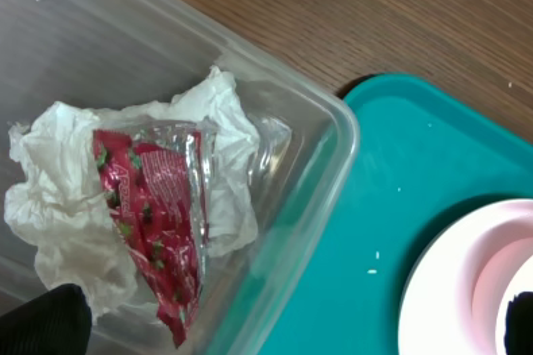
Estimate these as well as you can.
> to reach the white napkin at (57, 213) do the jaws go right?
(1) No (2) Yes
1
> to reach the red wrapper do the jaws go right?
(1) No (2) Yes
1
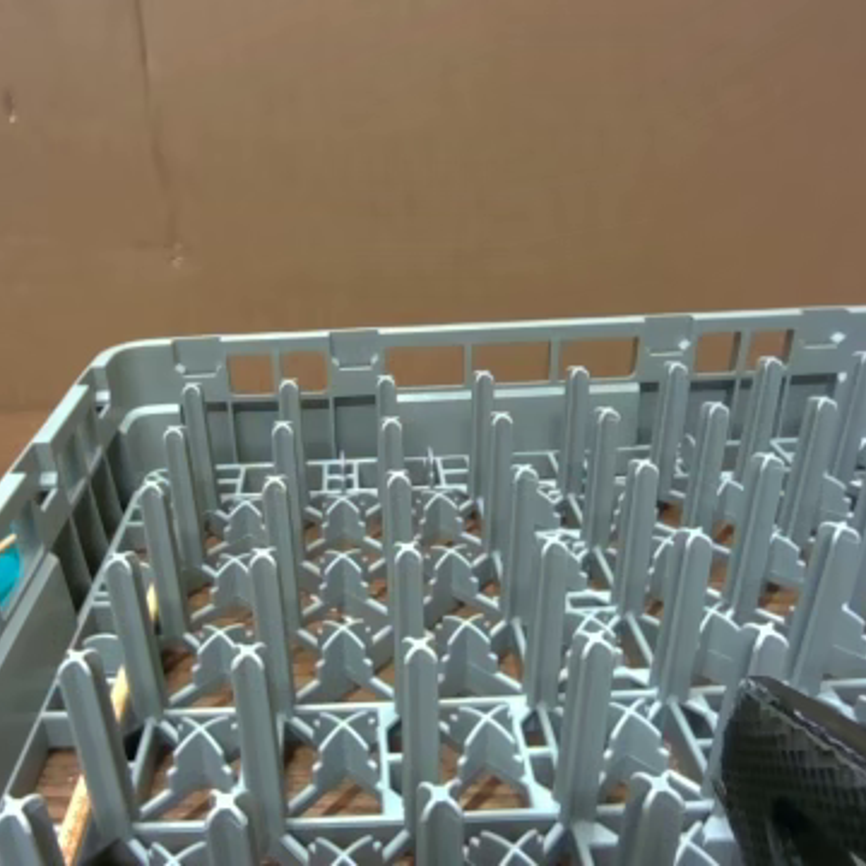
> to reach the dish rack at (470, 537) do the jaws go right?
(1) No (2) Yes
2
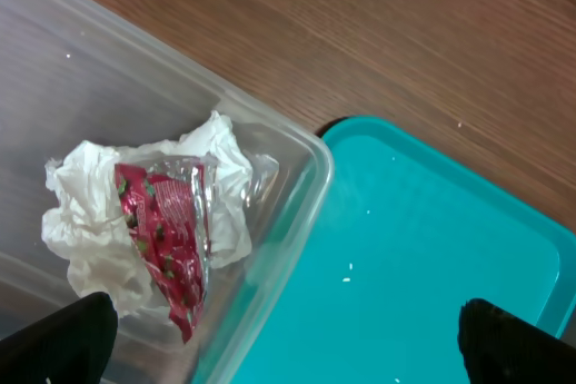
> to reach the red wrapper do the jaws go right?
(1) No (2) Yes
1
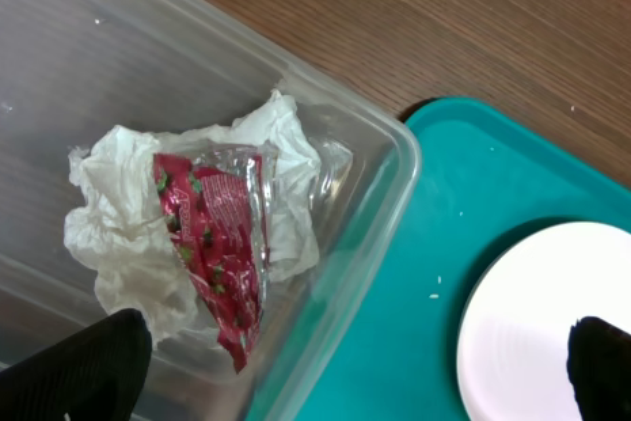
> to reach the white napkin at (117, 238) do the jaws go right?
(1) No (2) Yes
1
